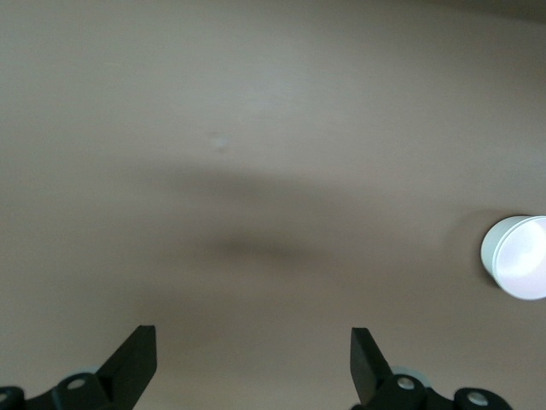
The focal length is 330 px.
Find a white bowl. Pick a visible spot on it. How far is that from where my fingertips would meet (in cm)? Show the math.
Where the fingertips would meet: at (254, 333), depth ≈ 16.4 cm
White bowl: at (514, 243), depth ≈ 45.9 cm
Ahead = object depth - fingertip depth = 45.9 - 16.4 = 29.5 cm
Right of the fingertips ≈ 34.6 cm
Down from the fingertips ≈ -1.3 cm
Total distance = sqrt(ahead^2 + right^2 + down^2) = sqrt(29.5^2 + 34.6^2 + (-1.3)^2) = 45.5 cm
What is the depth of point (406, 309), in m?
0.51
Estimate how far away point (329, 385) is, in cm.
53.6
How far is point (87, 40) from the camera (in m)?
0.41
